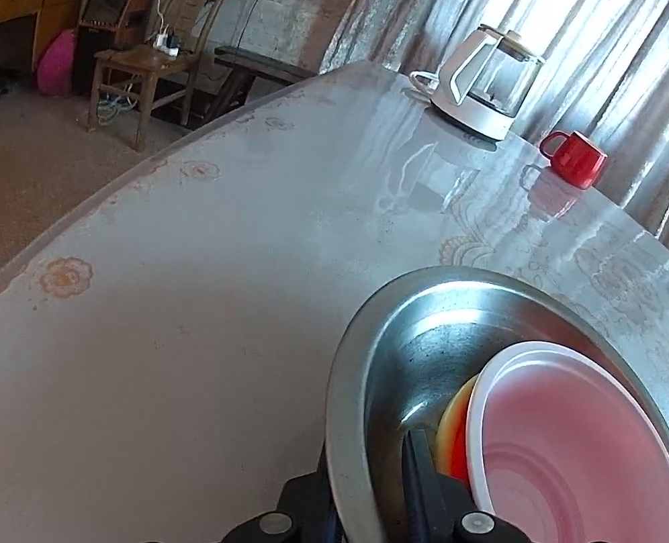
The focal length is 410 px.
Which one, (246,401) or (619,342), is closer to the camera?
(246,401)

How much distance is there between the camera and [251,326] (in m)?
0.176

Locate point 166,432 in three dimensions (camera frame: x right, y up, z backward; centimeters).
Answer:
(-6.0, -5.4, -12.8)

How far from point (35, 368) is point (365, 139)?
1.120ft

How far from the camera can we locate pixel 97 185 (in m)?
1.420

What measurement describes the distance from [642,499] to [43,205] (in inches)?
66.72

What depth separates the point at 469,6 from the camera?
1422 millimetres

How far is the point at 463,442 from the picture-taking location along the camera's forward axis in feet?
0.325

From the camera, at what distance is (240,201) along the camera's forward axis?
24.2cm

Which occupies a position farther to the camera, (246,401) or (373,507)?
(246,401)

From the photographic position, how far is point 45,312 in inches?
5.61

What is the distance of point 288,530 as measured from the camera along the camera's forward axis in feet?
0.230

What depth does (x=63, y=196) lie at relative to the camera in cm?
131.1

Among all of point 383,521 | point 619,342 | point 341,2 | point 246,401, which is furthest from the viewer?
point 341,2

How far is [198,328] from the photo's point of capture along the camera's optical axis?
6.51 inches

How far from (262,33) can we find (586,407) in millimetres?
2136

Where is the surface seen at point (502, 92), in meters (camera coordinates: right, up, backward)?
(0.241, 0.278, -0.544)

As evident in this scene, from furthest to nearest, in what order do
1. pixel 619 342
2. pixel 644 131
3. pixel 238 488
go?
1. pixel 644 131
2. pixel 619 342
3. pixel 238 488

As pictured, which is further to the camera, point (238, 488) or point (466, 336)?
point (466, 336)

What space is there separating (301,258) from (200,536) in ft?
0.486

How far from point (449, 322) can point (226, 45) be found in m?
2.183

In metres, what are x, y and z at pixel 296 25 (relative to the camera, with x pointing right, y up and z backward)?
(-0.205, 1.195, -1.735)

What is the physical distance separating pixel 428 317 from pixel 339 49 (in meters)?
1.847
